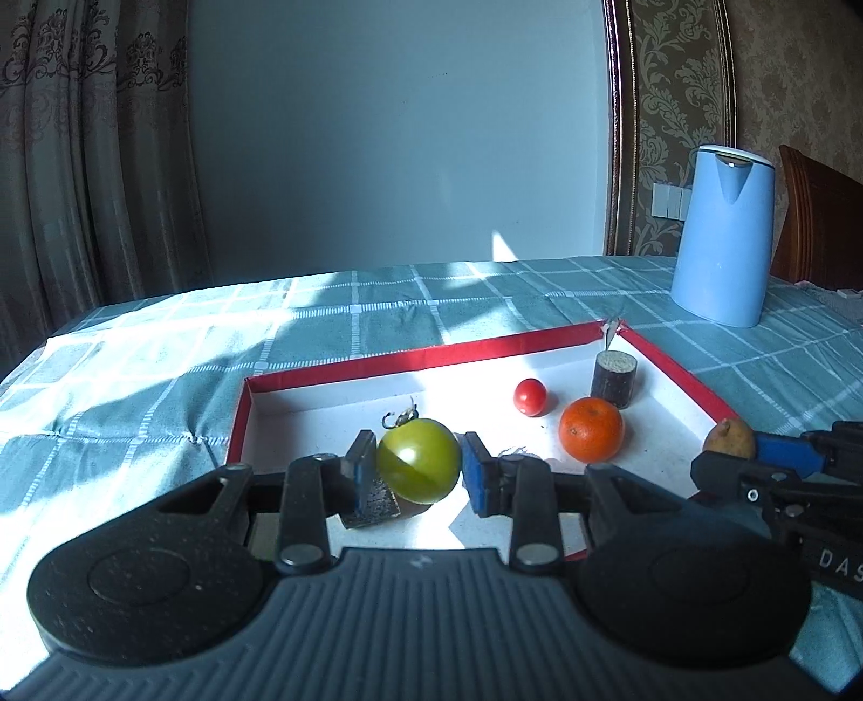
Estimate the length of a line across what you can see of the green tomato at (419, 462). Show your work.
Actual span ≈ 3.3 cm
Edge pixels: (419, 418), (419, 504)
Apparent span = 504 - 418 = 86 px
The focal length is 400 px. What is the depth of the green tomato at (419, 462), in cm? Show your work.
Distance = focal length * actual span / apparent span = 400 * 3.3 / 86 = 15.3 cm
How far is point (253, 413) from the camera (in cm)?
27.0
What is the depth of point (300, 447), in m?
0.254
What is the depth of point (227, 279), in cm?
121.2
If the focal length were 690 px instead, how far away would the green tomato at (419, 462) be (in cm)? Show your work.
Distance = focal length * actual span / apparent span = 690 * 3.3 / 86 = 26.5 cm
